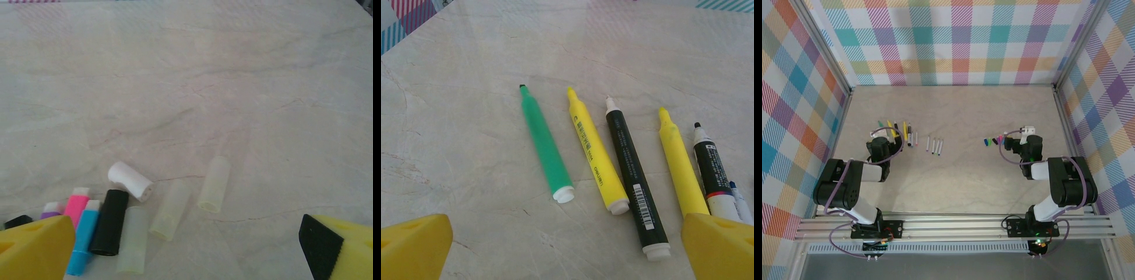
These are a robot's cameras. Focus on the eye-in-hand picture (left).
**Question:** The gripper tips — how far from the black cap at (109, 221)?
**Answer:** About 6.7 cm.

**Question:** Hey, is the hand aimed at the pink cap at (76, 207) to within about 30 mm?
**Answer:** Nope.

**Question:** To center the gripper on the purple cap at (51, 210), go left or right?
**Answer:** Left.

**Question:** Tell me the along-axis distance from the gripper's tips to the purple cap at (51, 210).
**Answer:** About 4.2 cm.

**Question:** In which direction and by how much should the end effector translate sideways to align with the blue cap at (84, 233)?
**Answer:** Left: 6.0 cm.

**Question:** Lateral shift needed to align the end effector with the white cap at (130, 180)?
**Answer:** Left: 3.8 cm.

